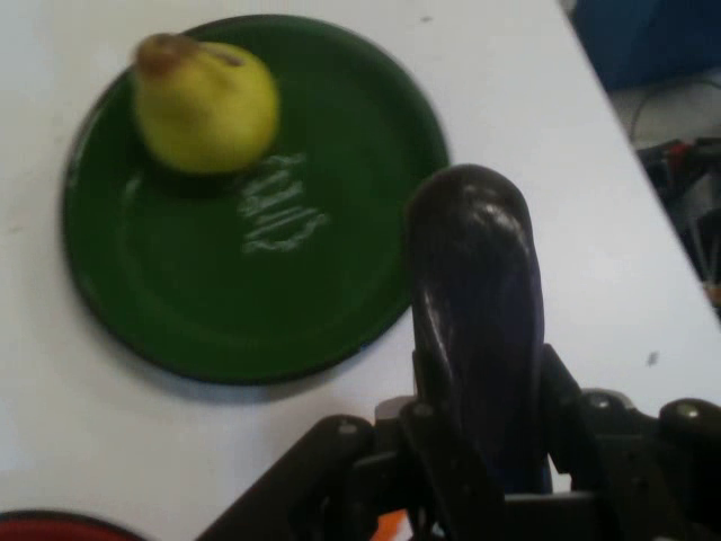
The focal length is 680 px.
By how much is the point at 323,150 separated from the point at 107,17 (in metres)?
0.17

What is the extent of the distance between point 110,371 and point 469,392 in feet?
0.92

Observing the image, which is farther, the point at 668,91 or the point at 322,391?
the point at 668,91

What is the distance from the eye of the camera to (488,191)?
16.5cm

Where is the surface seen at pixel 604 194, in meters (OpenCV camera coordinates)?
(0.147, -0.046, 0.416)

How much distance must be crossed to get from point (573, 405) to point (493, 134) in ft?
1.01

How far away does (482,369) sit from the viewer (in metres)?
0.16

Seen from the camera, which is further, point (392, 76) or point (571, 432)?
point (392, 76)

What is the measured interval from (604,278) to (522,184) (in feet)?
0.24

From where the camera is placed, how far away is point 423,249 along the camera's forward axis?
165 mm

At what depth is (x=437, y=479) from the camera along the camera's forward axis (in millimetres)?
108

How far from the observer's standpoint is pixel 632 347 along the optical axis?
1.277 ft

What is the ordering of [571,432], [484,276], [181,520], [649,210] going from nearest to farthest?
[571,432] < [484,276] < [181,520] < [649,210]

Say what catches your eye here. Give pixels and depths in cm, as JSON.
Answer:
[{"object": "pear", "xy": [205, 104], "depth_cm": 36.4}, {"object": "eggplant", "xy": [473, 306], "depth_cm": 16.1}]

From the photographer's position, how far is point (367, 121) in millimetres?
419

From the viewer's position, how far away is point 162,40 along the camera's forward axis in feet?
1.16

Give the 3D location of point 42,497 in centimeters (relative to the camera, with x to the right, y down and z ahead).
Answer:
(-16.9, 12.1, 36.5)

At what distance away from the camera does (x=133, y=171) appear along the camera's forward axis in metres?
0.41
